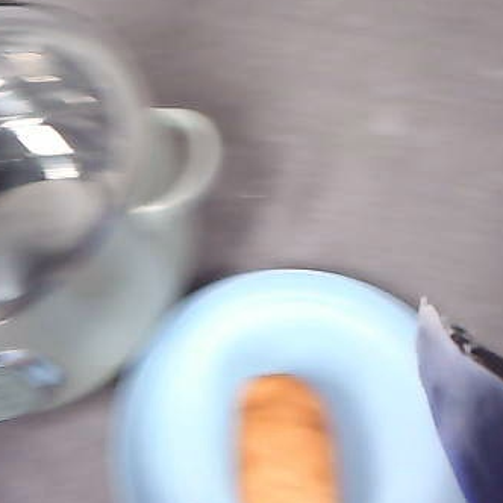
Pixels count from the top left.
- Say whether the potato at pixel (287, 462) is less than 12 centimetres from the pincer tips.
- Yes.
